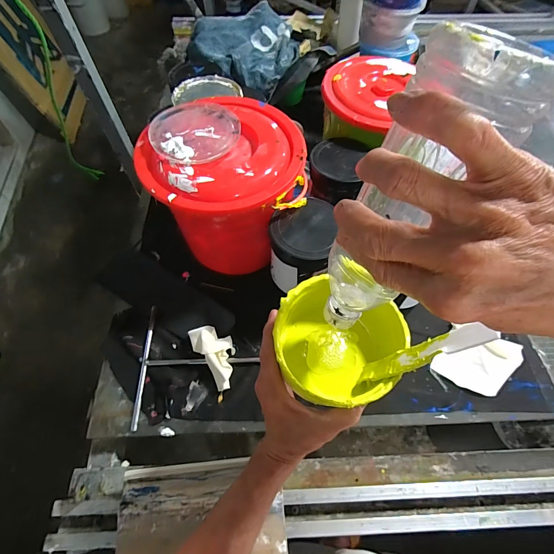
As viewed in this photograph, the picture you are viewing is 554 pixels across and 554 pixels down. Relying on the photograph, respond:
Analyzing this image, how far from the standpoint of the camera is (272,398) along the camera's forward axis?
308mm

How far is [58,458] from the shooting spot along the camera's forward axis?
1.26 metres

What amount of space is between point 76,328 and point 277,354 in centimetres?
146.5

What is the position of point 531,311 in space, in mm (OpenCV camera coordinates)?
(107, 15, 136)

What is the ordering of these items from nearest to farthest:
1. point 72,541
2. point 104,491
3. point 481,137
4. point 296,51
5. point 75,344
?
point 481,137 < point 72,541 < point 104,491 < point 296,51 < point 75,344

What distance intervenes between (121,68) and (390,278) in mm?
2506

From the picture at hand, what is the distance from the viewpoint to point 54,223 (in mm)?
1506

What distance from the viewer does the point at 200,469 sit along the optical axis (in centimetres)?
40.7

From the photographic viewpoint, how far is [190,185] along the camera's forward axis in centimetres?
40.4

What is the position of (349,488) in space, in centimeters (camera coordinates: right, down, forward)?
(9.2, 27.0, 41.1)

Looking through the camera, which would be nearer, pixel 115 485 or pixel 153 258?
pixel 115 485

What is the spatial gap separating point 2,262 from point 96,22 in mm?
1616

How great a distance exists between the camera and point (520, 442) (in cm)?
80.9

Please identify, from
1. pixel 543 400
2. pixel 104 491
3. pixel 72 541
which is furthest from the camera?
pixel 543 400

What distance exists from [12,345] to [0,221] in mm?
589

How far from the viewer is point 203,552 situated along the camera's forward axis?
297mm

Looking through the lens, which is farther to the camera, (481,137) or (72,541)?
(72,541)

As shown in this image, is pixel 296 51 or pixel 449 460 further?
pixel 296 51

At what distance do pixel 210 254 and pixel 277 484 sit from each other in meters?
0.32

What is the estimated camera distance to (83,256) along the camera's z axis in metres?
1.49

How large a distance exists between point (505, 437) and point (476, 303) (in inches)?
36.50

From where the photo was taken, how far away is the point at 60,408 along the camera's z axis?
1316 millimetres

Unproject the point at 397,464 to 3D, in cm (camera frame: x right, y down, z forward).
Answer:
(16.7, 26.0, 44.5)
